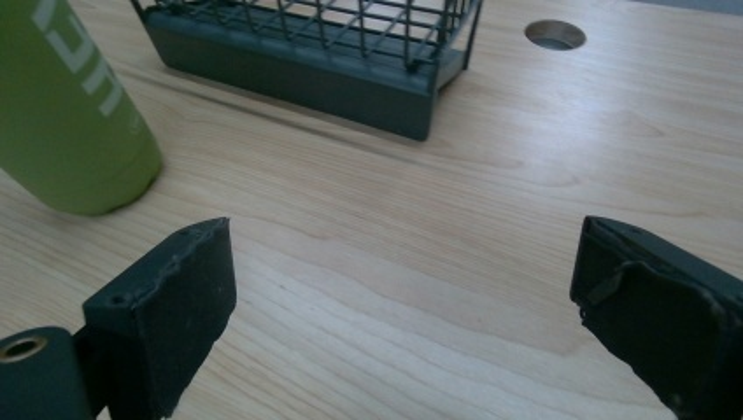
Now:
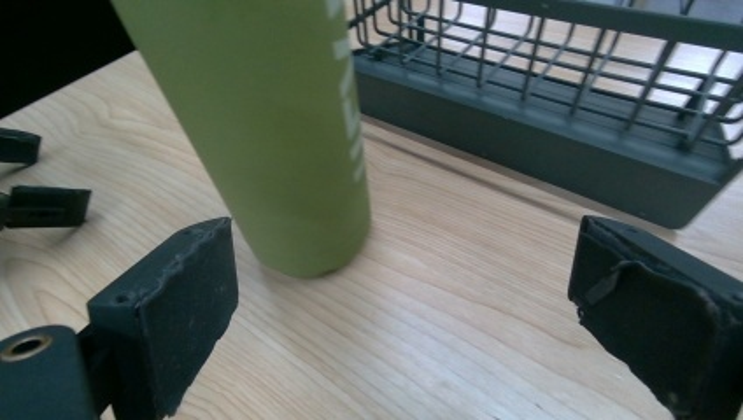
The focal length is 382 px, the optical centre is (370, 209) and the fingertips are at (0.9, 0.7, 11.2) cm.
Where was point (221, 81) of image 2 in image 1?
out of view
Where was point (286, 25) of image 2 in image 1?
out of view
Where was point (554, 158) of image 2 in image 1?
[326, 90]
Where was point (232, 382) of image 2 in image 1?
[11, 311]
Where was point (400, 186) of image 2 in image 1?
[200, 130]
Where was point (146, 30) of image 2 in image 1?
out of view
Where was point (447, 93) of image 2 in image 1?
[233, 40]
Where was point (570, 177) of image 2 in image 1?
[343, 106]
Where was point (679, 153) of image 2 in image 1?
[407, 74]
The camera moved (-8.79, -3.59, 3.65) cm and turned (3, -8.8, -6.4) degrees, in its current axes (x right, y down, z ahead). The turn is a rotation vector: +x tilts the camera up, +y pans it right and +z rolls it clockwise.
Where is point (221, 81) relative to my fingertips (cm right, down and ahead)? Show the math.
Same point in image 1: out of view, so can't triangulate
Depth by eye ≈ 11.2 cm
Right of the camera = (x - centre x) * depth / focal length = (221 - 370) * 11.2 / 382 = -4.4 cm
Down from the camera = (y - centre y) * depth / focal length = (81 - 209) * 11.2 / 382 = -3.8 cm
From the fingertips = (right, down, depth) - fingertips = (-4.4, -3.8, 11.2) - (0.9, 0.7, 11.2) = (-5.3, -4.5, 0.0) cm
Between the fingers? no
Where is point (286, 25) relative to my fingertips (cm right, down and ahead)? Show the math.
Same point in image 1: out of view, so can't triangulate
Depth by eye ≈ 10.6 cm
Right of the camera = (x - centre x) * depth / focal length = (286 - 370) * 10.6 / 382 = -2.3 cm
Down from the camera = (y - centre y) * depth / focal length = (25 - 209) * 10.6 / 382 = -5.1 cm
From the fingertips = (right, down, depth) - fingertips = (-2.3, -5.1, 10.6) - (0.9, 0.7, 11.2) = (-3.2, -5.8, -0.6) cm
Between the fingers? no
